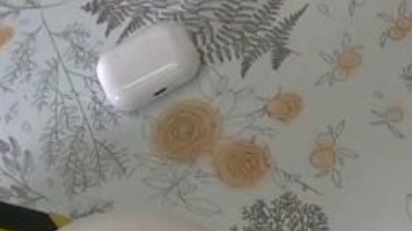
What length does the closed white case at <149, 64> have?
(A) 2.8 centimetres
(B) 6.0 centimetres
(B)

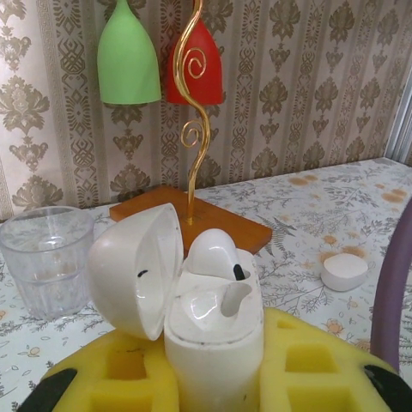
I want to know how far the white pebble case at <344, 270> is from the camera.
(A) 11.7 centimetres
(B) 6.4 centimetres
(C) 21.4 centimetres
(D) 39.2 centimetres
(D)

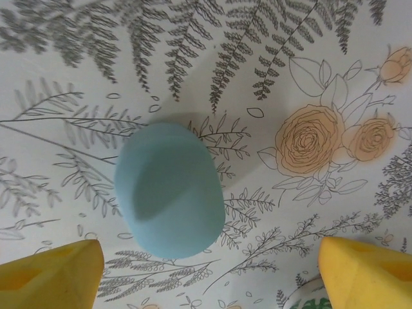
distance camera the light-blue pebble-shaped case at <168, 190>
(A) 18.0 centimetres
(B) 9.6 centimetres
(B)

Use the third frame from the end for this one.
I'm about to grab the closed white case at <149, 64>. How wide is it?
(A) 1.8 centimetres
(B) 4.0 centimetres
(B)

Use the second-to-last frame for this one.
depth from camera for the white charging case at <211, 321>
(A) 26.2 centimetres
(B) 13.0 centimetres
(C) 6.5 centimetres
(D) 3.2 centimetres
(C)

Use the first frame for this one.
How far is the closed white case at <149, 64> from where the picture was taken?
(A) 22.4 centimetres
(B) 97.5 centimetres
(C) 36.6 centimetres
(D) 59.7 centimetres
(C)

